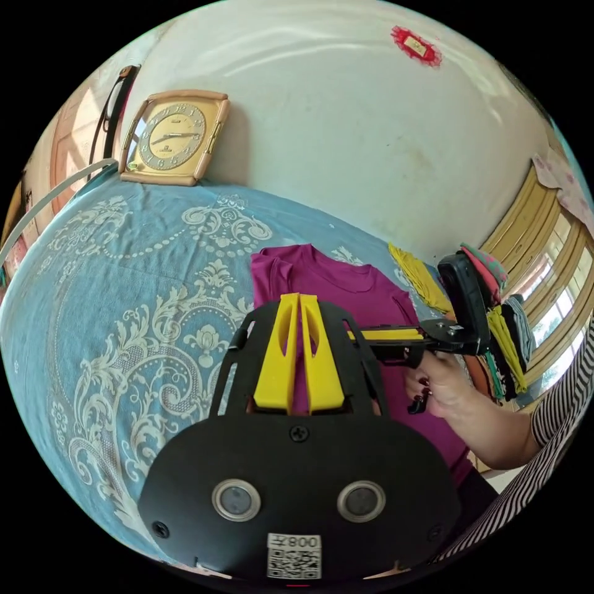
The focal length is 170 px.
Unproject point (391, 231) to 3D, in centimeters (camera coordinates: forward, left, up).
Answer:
(113.6, -69.4, 54.0)

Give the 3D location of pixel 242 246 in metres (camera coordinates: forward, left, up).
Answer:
(0.479, 0.165, 0.165)

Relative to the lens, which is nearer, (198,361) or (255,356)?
(255,356)

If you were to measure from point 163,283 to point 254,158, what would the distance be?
795 mm

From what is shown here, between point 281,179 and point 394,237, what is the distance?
3.052 ft

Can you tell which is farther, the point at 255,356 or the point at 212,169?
the point at 212,169

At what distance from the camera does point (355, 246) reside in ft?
2.692

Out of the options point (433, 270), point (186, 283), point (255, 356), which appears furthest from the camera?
point (433, 270)

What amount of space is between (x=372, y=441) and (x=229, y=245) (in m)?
0.515

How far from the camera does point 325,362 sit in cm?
7.7

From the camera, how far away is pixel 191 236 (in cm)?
41.8

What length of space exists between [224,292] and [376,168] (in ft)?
3.492

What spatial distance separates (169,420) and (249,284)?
0.322 m

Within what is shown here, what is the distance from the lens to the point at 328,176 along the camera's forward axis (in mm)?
813

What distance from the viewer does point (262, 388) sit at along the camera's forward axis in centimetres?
6.6

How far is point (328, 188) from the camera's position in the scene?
0.870 metres

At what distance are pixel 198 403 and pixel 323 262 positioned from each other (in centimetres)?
52.6

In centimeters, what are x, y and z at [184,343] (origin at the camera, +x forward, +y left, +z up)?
(26.0, 19.8, -7.0)

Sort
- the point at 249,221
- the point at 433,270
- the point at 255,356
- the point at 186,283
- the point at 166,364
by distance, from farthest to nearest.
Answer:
the point at 433,270 > the point at 249,221 > the point at 186,283 > the point at 166,364 > the point at 255,356

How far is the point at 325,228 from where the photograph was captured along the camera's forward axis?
0.800 meters

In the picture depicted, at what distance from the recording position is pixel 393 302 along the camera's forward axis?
24.81 inches

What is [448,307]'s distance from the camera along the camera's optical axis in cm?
89.9

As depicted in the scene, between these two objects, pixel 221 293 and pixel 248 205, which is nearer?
pixel 221 293
